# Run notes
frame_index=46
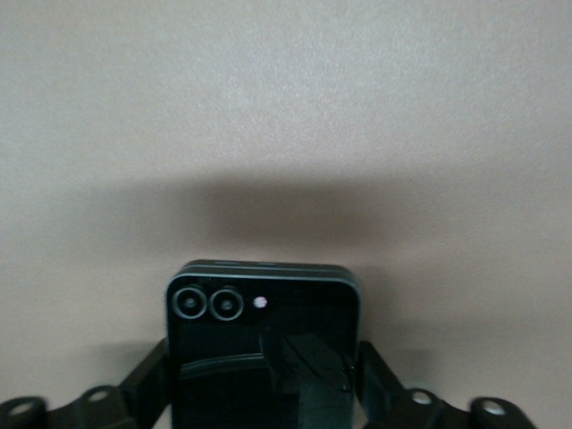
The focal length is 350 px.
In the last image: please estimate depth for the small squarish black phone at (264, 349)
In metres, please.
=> Roughly 0.128 m.
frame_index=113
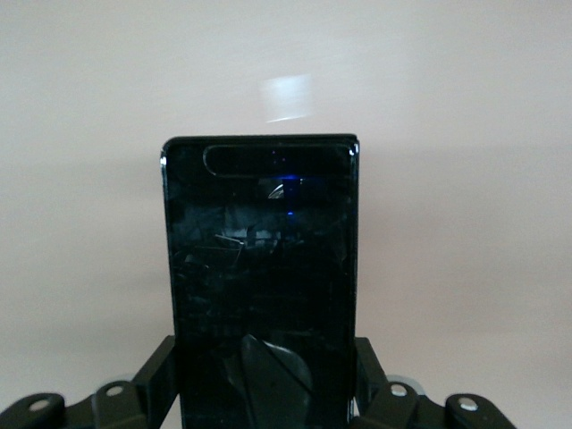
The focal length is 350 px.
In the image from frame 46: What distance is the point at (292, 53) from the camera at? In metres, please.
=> Approximately 0.122 m.
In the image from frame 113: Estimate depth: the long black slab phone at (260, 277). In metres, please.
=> The depth is 0.129 m.
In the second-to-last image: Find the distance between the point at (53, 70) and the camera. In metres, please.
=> Maybe 0.125 m.
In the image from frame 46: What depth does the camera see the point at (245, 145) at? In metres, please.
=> About 0.129 m.
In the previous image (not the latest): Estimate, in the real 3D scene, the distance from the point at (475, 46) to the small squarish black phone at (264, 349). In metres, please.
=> Around 0.131 m.
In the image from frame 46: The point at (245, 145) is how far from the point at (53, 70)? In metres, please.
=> The distance is about 0.075 m.
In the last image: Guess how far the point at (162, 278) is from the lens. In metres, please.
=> The depth is 0.300 m.
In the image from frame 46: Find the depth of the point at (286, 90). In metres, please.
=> Its depth is about 0.124 m.
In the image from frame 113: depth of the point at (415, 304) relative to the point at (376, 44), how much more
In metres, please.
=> Just about 0.063 m.
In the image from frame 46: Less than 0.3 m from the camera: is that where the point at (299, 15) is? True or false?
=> true
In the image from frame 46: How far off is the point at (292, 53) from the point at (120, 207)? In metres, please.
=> I get 0.087 m.
